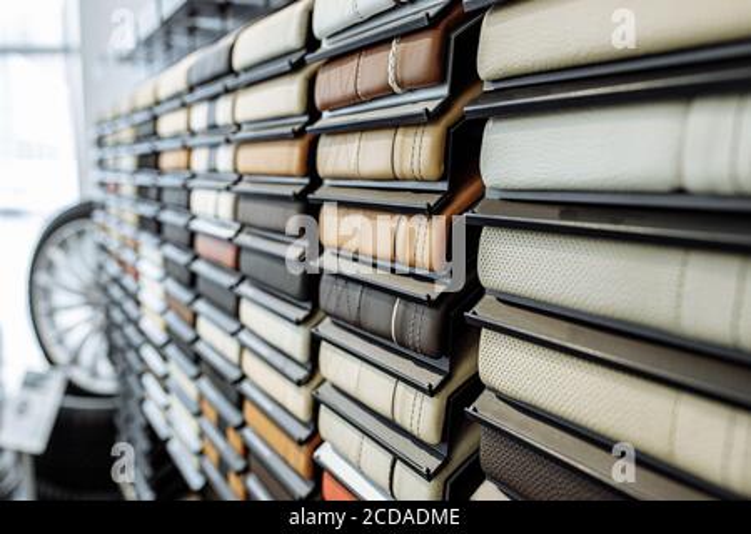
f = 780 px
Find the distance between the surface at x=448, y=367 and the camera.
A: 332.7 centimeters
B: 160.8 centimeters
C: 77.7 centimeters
C
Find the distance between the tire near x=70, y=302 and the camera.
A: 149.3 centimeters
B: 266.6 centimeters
B
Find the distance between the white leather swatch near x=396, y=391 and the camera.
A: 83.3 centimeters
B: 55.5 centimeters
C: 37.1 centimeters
A
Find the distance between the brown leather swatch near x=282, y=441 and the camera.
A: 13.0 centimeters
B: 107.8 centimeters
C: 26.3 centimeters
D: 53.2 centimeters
B
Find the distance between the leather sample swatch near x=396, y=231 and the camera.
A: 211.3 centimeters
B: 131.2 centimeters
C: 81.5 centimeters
C
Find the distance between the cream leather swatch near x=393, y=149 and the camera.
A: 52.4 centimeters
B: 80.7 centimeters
B
